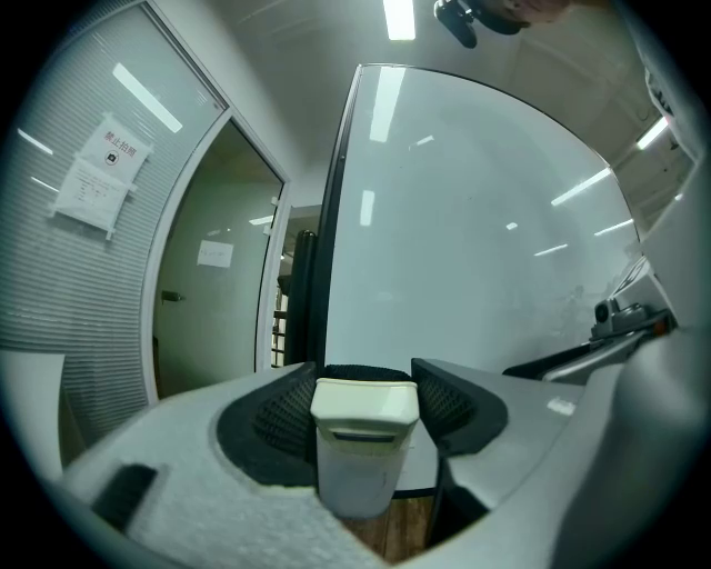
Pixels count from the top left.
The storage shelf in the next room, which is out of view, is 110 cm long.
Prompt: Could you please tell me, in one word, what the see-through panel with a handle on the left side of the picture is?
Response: Door

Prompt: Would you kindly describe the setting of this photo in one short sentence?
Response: It is an indoor room that looks like an office or lab, with bright ceiling lights.

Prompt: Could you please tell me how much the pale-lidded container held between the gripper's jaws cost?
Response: I'm afraid the photo can't tell me what it cost.

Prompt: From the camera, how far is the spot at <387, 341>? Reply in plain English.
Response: Roughly 16.0 cm.

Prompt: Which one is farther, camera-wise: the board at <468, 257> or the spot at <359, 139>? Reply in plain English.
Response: Farther: the spot at <359, 139>

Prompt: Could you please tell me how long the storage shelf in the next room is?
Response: It is 110 cm long.

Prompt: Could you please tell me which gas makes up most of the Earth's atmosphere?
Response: Nitrogen

